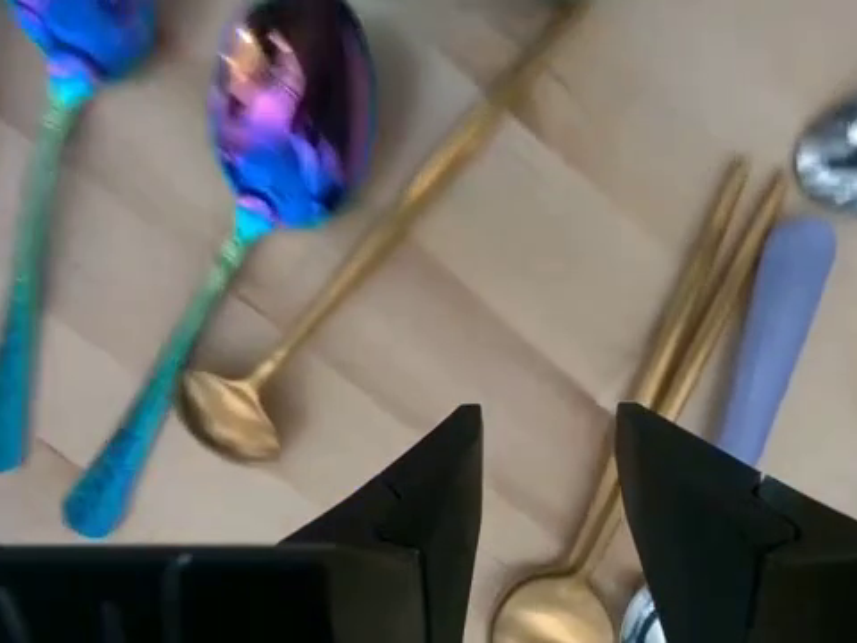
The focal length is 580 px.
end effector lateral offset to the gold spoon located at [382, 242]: Left: 0.044 meters
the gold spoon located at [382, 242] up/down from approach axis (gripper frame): Up: 0.020 meters
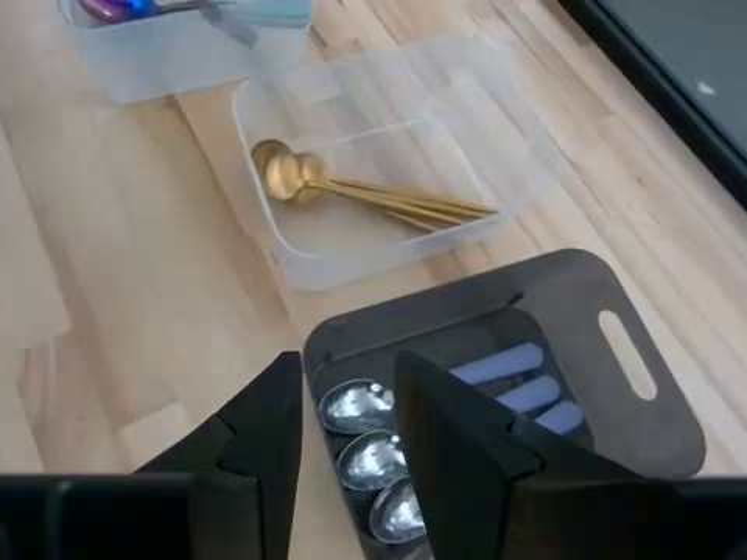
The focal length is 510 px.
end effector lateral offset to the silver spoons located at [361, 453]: Right: 0.023 meters
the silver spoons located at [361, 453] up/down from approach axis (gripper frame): Down: 0.156 meters
